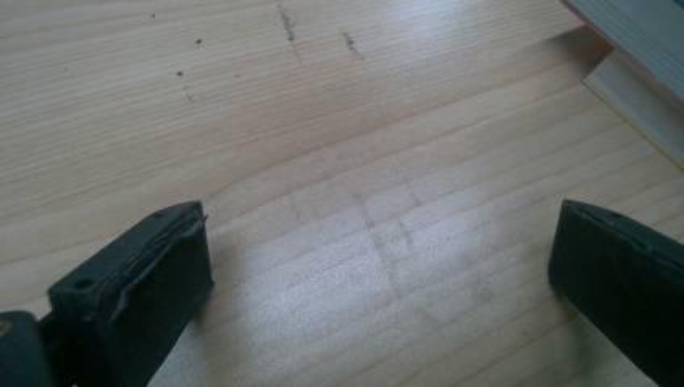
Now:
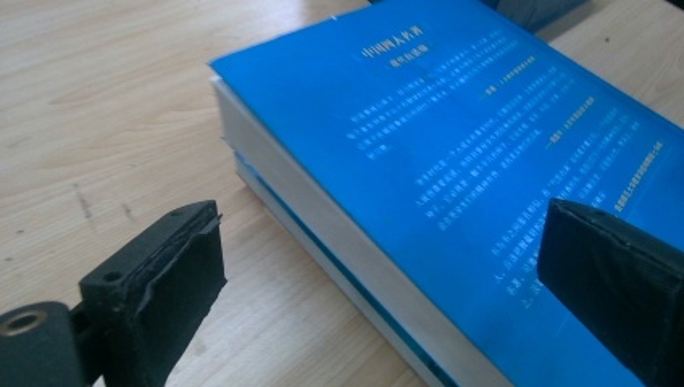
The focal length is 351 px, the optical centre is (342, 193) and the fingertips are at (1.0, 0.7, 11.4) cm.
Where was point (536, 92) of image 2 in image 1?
out of view
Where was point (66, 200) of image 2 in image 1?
[263, 13]
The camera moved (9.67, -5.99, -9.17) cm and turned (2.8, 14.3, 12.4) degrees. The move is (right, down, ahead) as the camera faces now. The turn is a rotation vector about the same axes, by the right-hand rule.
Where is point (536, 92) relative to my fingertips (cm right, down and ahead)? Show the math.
In image 1: out of view, so can't triangulate
Depth by eye: about 18.0 cm
Right of the camera = (x - centre x) * depth / focal length = (536 - 342) * 18.0 / 351 = 9.9 cm
Down from the camera = (y - centre y) * depth / focal length = (92 - 193) * 18.0 / 351 = -5.2 cm
Offset = (right, down, depth) - fingertips = (9.9, -5.2, 18.0) - (1.0, 0.7, 11.4) = (8.9, -5.9, 6.6) cm
Between the fingers? no
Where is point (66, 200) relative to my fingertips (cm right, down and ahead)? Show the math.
In image 1: (263, 13)
Lens distortion: small
With the camera's turn undone = (263, 13) rotated by (-2.8, -14.3, -12.4) degrees = (127, 49)
Disparity in y = 49 - 200 = -151 px
Pixels from centre = 49 - 193 = -144 px
Depth = (focal length * move down - pixels from centre * move ahead) / disparity = (351 * (-5.99) - (-144) * (-9.17)) / (-151) = (-2102.49 - 1320.48) / (-151) = -3422.97 / (-151) = 22.7 cm
Right of the camera: about -18.1 cm
Down from the camera: about 0.5 cm
Offset = (right, down, depth) - fingertips = (-18.1, 0.5, 22.7) - (1.0, 0.7, 11.4) = (-19.1, -0.2, 11.3) cm
Between the fingers? no
